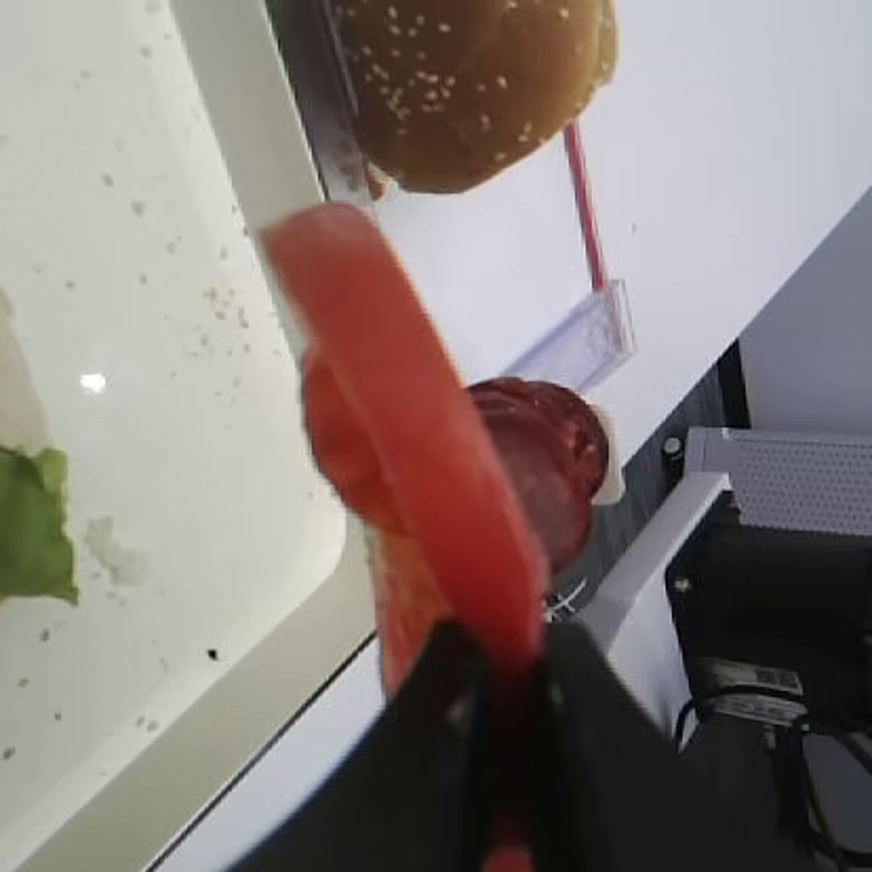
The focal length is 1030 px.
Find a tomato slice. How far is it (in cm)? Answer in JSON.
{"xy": [401, 441], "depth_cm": 10.3}
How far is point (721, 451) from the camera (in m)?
1.977
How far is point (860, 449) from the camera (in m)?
1.816
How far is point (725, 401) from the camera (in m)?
2.057
